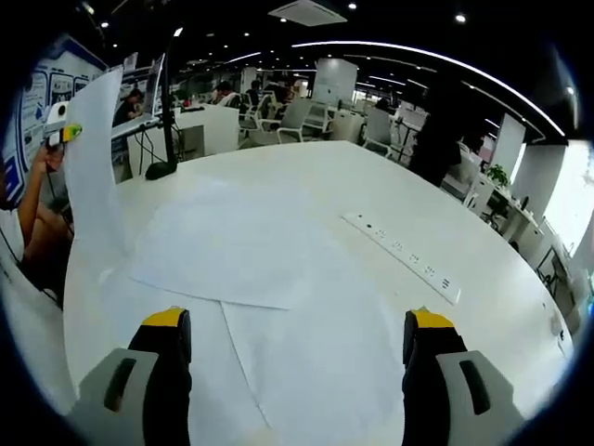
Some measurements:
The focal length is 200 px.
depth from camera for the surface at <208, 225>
Close to 31.4cm.

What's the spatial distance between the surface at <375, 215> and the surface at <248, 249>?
Roughly 28.3cm in a straight line.

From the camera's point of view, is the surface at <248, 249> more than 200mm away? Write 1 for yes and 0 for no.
1

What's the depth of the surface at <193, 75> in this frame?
The surface at <193, 75> sits about 337.0cm away.

